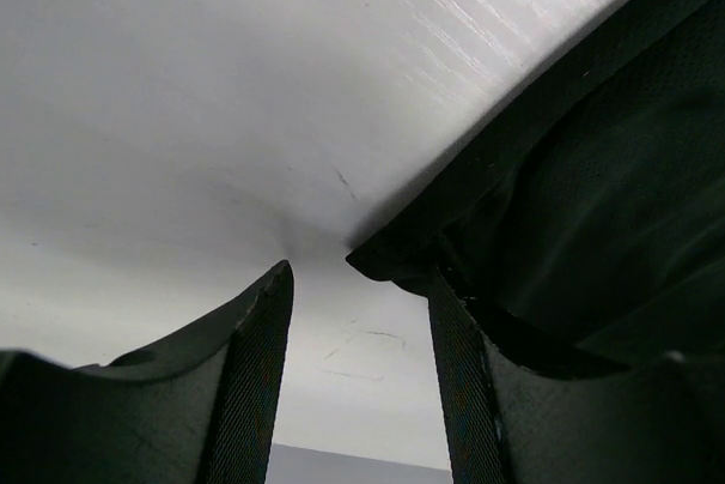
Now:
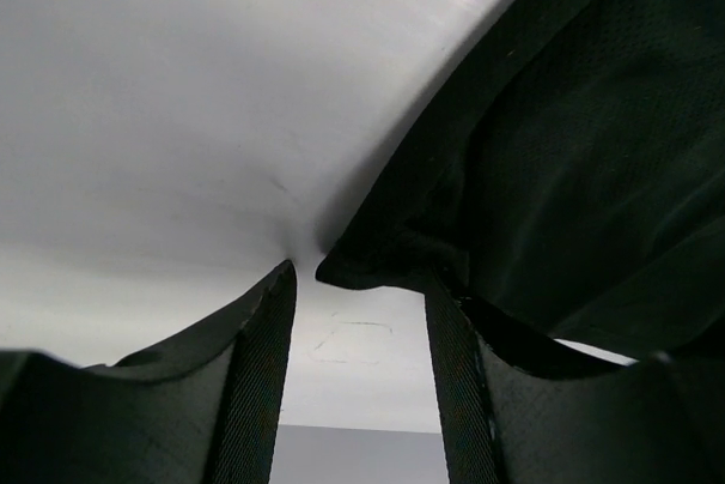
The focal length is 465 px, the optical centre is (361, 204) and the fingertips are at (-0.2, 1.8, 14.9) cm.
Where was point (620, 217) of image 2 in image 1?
[640, 245]
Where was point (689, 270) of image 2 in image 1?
[691, 306]
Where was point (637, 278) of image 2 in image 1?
[644, 310]
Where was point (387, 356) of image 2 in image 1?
[393, 372]
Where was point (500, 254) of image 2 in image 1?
[528, 270]
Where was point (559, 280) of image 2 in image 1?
[573, 305]
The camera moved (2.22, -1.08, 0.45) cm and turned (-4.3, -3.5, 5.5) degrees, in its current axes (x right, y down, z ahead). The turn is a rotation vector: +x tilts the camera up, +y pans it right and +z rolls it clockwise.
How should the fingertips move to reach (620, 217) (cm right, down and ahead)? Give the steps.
Match in image 1: (640, 245)
Lens distortion: small
With the camera's turn undone = (640, 245) rotated by (4.3, 3.5, -5.5) degrees = (681, 182)
Shift in x = 681 - 620 = 61 px
Pixels from centre = 681 - 361 = 320 px
Depth = (focal length · move right - pixels from centre · move ahead) / shift = (465 · 2.22 - 320 · 0.45) / 61 = (1032.3 - 144) / 61 = 888.3 / 61 = 14.6 cm
Right of the camera = (x - centre x) · depth / focal length = (620 - 361) · 14.6 / 465 = 8.1 cm
Down from the camera = (y - centre y) · depth / focal length = (217 - 204) · 14.6 / 465 = 0.4 cm
From the fingertips = (right, down, depth) - fingertips = (8.1, 0.4, 14.6) - (-0.2, 1.8, 14.9) = (8.3, -1.4, -0.3) cm
Between the fingers? no
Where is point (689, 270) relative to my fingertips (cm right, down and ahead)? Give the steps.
Match in image 1: (691, 306)
Lens distortion: small
With the camera's turn undone = (691, 306) rotated by (4.3, 3.5, -5.5) degrees = (739, 239)
Shift in x = 739 - 689 = 50 px
Pixels from centre = 739 - 361 = 378 px
Depth = (focal length · move right - pixels from centre · move ahead) / shift = (465 · 2.22 - 378 · 0.45) / 50 = (1032.3 - 170.1) / 50 = 862.2 / 50 = 17.2 cm
Right of the camera ≈ 12.4 cm
Down from the camera ≈ 2.5 cm
From the fingertips = (right, down, depth) - fingertips = (12.4, 2.5, 17.2) - (-0.2, 1.8, 14.9) = (12.6, 0.7, 2.3) cm
Between the fingers? no
